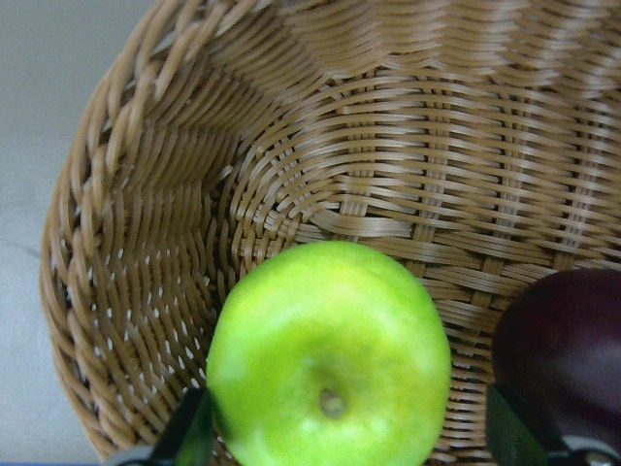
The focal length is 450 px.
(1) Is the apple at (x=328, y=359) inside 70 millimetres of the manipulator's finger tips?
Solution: Yes
